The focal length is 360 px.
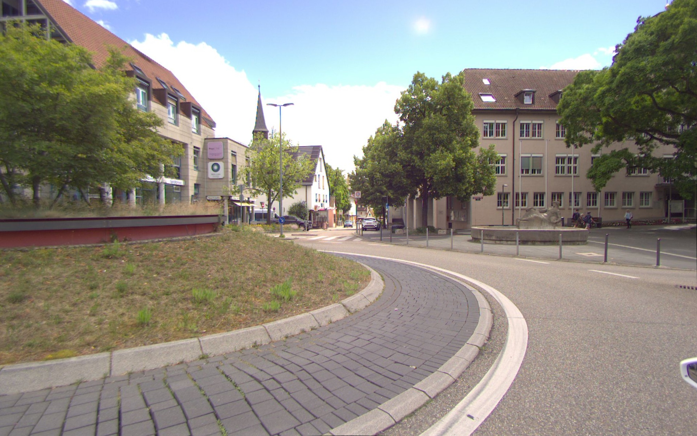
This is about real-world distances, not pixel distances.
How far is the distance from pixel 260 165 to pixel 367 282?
2796cm

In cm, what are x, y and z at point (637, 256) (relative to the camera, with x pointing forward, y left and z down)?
(1384, -1108, 132)

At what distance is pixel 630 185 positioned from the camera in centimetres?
3741

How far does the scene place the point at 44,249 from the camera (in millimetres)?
5109

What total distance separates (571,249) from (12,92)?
1834cm

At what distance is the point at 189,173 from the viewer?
107 feet

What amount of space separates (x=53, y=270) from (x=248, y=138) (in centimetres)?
3183

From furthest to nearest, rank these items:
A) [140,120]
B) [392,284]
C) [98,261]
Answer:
[140,120] > [392,284] > [98,261]

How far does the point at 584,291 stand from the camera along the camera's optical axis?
7.54 metres

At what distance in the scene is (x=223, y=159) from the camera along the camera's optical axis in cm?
3516

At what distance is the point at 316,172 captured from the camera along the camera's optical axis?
54.5 metres

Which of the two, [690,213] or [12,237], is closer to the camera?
[12,237]

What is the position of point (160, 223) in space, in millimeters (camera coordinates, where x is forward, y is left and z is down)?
(6707, 3579, 57)

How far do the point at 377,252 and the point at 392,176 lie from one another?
13.8m

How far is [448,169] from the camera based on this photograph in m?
25.1

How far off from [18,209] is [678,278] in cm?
1430

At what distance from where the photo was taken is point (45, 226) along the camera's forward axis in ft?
17.4

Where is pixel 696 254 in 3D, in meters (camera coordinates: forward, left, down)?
(14.42, -13.94, 1.31)

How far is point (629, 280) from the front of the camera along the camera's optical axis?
8932mm

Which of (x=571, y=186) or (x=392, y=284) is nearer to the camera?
(x=392, y=284)

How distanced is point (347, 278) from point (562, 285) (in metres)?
4.92

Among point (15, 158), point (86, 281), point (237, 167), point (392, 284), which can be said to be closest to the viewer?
point (86, 281)
